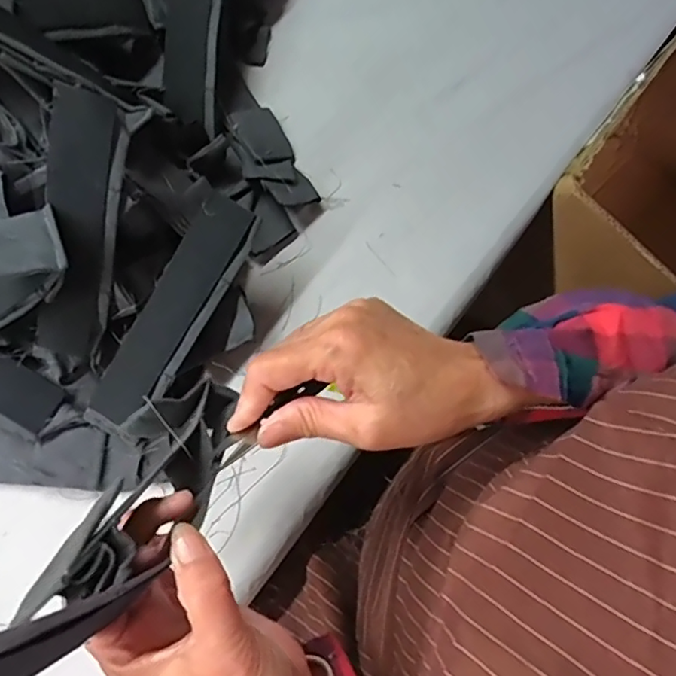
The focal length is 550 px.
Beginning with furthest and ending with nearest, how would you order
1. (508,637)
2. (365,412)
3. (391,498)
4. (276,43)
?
(276,43)
(391,498)
(365,412)
(508,637)

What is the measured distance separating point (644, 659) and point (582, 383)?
0.438ft

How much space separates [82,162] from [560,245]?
41.4 cm

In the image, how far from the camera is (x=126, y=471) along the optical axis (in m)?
0.42

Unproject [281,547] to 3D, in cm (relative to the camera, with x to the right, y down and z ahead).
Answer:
(-4.3, 16.1, 42.5)

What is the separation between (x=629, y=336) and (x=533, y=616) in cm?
15.8

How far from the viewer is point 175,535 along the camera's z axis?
23.8 cm

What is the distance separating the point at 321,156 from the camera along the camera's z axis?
1.625 ft

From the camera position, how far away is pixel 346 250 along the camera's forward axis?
474 millimetres

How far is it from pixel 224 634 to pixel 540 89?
527 millimetres

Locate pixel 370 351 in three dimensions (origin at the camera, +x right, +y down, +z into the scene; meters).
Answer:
(0.015, 0.006, 0.259)

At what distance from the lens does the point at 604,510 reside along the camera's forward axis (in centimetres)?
22.6

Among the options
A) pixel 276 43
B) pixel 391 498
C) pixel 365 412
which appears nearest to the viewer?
pixel 365 412

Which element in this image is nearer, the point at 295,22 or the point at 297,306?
the point at 297,306

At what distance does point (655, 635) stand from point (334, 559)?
0.31 meters

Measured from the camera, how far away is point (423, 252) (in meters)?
0.48

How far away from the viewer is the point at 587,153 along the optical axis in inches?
19.08

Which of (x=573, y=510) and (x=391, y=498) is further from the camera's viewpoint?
(x=391, y=498)

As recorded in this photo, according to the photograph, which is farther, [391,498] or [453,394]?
[391,498]

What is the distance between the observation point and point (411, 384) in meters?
0.26

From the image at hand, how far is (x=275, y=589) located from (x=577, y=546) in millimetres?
315

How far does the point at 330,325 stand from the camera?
27.0 cm

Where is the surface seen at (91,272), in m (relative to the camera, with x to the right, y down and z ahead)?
(-0.174, -0.046, 0.388)
